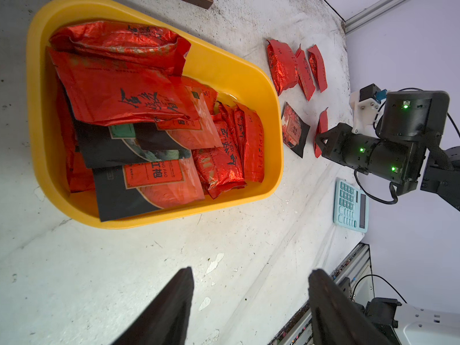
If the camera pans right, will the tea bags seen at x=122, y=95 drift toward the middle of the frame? no
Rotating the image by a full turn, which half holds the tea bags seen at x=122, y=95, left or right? left
